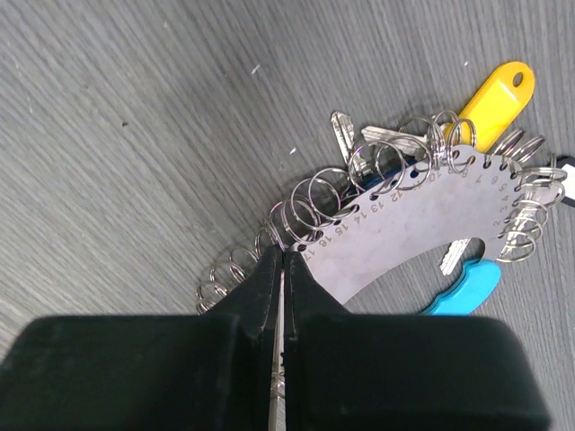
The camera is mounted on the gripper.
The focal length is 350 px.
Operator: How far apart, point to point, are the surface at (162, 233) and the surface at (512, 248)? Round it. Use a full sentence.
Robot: The straight-line distance between the surface at (162, 233) and the surface at (512, 248) is 18 cm.
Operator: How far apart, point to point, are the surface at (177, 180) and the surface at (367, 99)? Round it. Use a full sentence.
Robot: The straight-line distance between the surface at (177, 180) and the surface at (367, 99) is 8 cm.
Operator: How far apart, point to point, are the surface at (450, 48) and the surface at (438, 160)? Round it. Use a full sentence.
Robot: The straight-line distance between the surface at (450, 48) and the surface at (438, 160) is 4 cm.
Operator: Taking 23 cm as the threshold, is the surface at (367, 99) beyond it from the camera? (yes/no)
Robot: No.
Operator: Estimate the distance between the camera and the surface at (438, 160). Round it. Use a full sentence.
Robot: The distance from the camera to the surface at (438, 160) is 15 cm.
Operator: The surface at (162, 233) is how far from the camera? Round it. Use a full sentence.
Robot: The surface at (162, 233) has a depth from the camera of 15 cm.
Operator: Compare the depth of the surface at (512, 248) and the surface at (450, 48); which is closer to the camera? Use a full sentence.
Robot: Comparing the surface at (512, 248) with the surface at (450, 48), the nearer to the camera is the surface at (450, 48).
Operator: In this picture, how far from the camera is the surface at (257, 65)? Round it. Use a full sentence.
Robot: The camera is separated from the surface at (257, 65) by 13 cm.
